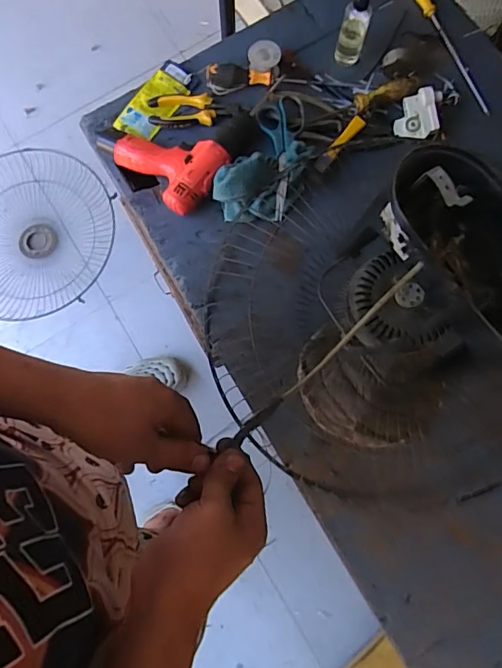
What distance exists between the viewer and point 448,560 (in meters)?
0.678

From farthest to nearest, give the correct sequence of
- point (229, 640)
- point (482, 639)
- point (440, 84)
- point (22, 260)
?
point (22, 260) > point (229, 640) > point (440, 84) > point (482, 639)

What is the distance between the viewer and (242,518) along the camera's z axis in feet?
1.327

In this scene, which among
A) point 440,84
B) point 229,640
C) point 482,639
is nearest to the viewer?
point 482,639

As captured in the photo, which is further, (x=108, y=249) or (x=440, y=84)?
(x=108, y=249)

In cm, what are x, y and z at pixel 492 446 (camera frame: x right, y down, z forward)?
(31.6, 14.4, 66.3)

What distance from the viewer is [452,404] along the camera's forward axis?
2.204 ft

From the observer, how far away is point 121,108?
790 mm

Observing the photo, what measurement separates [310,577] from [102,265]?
3.345ft

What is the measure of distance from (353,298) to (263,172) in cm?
28.1

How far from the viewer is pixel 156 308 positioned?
1.392 metres

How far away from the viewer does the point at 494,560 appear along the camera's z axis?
676 mm

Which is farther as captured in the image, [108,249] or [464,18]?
[108,249]

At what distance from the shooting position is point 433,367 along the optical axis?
0.595 metres

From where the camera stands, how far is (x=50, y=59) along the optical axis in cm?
169.8

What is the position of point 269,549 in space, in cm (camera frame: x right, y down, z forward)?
(4.6, 57.5, 135.5)

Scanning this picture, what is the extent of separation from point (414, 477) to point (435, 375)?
16.3 cm

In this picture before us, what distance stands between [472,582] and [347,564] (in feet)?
0.535

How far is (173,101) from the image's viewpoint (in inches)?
30.05

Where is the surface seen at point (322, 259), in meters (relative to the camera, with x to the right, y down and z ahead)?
(0.096, -0.103, 0.658)

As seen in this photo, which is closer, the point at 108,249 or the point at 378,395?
the point at 378,395

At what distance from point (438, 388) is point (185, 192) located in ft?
1.475

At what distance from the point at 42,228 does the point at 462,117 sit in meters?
1.193
